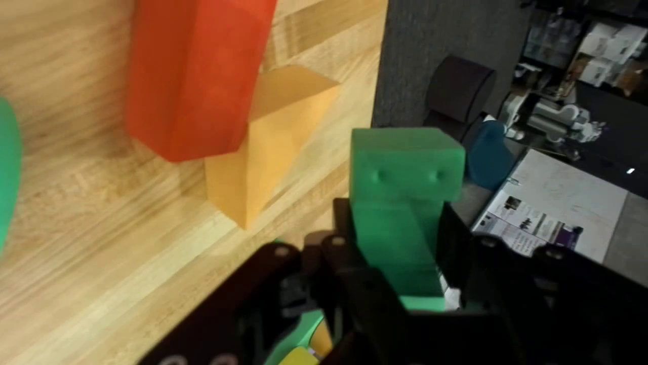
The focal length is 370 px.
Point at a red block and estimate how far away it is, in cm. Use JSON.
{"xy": [198, 80], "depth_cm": 14.0}
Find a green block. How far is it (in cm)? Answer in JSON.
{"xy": [408, 167], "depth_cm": 13.7}
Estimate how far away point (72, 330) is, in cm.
19.5
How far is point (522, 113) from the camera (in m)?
5.656
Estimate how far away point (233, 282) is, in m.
0.103
